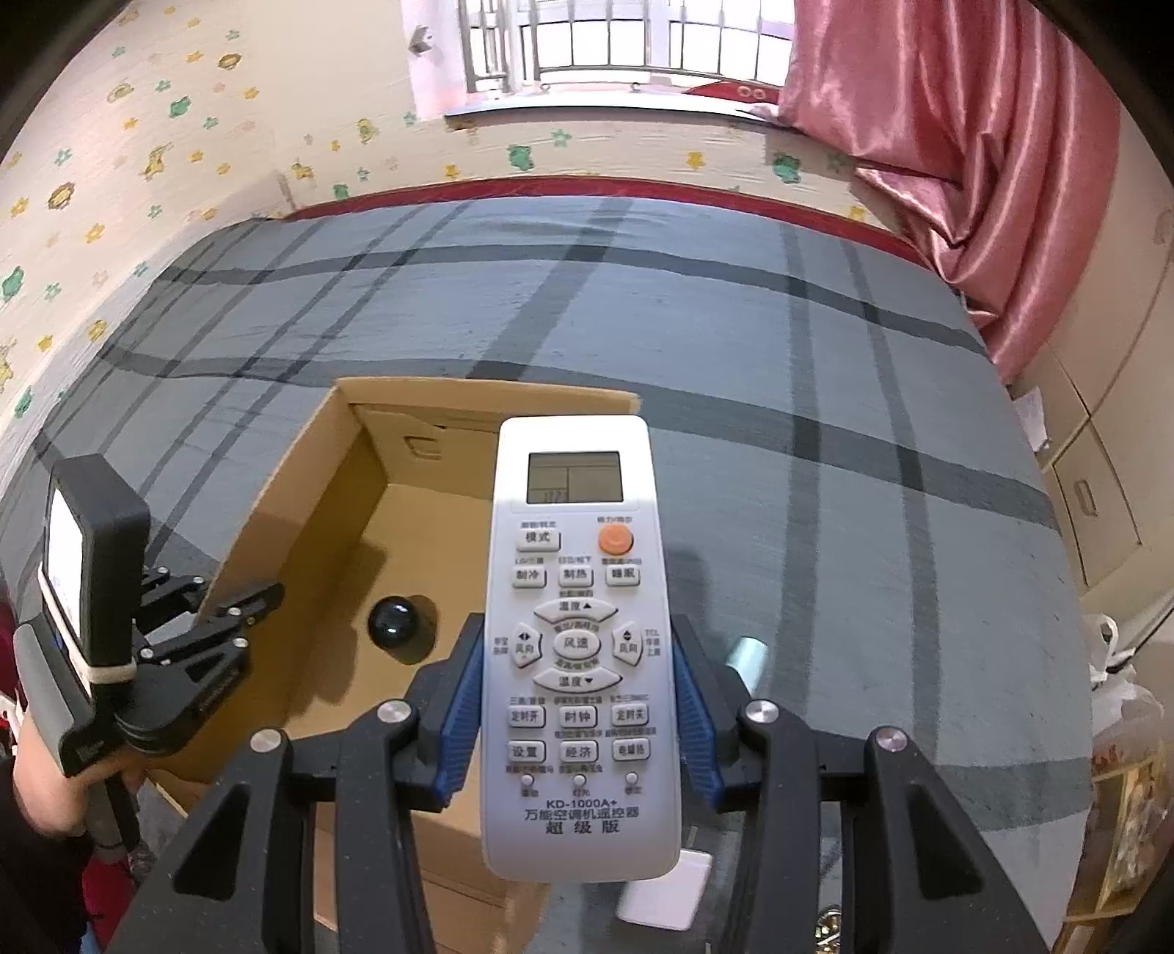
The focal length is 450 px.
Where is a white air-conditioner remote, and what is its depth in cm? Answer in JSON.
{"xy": [573, 514], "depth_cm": 12.3}
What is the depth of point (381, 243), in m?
0.680
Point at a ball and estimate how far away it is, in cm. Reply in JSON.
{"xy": [393, 622], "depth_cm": 25.6}
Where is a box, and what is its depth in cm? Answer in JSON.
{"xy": [323, 514], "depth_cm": 28.2}
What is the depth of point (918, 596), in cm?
27.6
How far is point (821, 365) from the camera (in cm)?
43.1
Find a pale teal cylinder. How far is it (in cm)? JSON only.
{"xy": [749, 654], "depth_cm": 25.8}
